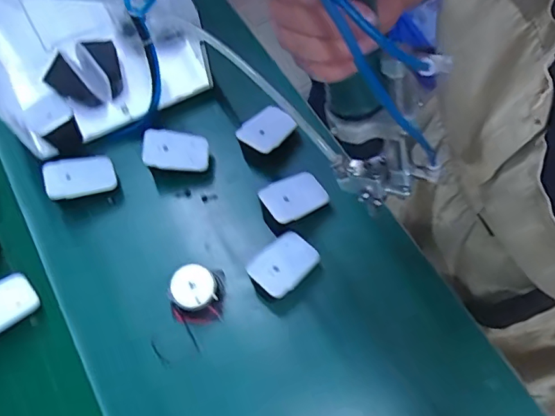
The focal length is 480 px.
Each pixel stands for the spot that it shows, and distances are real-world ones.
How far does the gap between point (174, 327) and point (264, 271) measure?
107 mm

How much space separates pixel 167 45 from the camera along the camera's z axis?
595 mm

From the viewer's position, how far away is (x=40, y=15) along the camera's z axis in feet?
1.901

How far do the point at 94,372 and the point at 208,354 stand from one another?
0.352ft

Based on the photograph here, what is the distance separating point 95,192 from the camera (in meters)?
0.516

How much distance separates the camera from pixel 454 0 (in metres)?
0.293

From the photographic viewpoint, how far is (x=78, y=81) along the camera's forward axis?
54.7cm

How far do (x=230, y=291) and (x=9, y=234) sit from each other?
0.824 ft

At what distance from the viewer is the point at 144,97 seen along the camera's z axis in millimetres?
648

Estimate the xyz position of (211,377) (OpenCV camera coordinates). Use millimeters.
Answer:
(-65, 167, 472)

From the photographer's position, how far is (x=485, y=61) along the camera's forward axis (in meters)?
0.283

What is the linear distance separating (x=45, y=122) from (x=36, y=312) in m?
0.203

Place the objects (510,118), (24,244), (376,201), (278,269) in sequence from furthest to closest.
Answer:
(24,244), (278,269), (376,201), (510,118)

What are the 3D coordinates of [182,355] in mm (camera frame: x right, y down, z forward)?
(-94, 145, 473)

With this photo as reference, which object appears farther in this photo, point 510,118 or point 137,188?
point 137,188

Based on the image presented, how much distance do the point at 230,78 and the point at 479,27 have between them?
0.365 m

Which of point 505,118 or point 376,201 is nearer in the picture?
point 505,118

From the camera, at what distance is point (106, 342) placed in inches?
18.06

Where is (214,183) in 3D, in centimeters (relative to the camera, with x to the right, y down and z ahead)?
(-7.2, -2.8, 55.3)

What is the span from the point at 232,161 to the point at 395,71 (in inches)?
12.93

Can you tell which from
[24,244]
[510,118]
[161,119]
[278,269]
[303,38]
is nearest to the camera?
[303,38]

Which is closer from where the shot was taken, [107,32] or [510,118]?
[510,118]

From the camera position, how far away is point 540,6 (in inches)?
9.49
